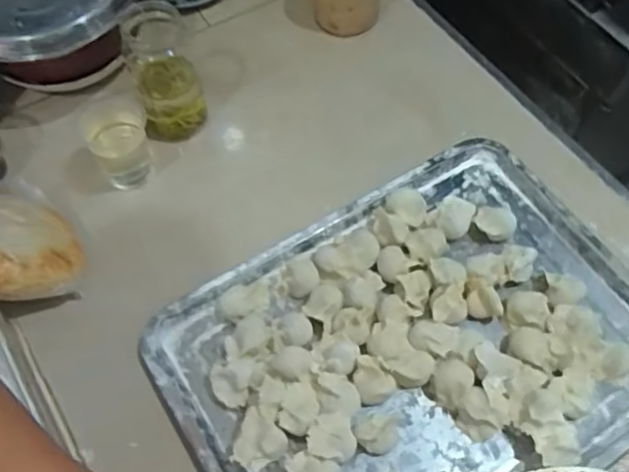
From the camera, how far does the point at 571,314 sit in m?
0.566

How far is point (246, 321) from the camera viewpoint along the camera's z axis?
559 mm

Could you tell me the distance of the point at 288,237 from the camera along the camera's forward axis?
0.611 meters

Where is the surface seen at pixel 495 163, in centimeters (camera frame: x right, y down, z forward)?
(19.6, -7.8, 67.2)

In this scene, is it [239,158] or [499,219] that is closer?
[499,219]

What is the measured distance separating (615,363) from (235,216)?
0.402 metres

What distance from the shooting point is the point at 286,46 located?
79.6 cm

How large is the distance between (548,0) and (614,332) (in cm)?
42.6

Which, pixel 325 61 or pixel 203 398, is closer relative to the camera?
pixel 203 398

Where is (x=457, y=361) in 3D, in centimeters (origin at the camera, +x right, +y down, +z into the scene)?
(12.7, 11.2, 54.0)

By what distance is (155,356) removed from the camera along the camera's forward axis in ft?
1.812

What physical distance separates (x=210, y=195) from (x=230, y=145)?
6.5 centimetres

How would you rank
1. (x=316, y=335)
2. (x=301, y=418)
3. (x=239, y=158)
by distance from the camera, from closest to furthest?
1. (x=301, y=418)
2. (x=316, y=335)
3. (x=239, y=158)

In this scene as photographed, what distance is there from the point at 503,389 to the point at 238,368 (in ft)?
0.768

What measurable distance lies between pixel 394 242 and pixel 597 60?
15.04 inches

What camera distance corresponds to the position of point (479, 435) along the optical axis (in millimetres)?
526

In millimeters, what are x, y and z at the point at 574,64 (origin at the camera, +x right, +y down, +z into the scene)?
(332, -217, 800)

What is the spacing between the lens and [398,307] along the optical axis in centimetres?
56.1

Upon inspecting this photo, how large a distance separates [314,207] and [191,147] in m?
0.154

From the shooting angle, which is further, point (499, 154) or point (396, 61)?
point (396, 61)

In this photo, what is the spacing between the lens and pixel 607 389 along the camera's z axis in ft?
1.814

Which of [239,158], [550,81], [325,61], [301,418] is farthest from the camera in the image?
[550,81]

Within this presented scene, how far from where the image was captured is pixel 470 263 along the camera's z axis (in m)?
0.590
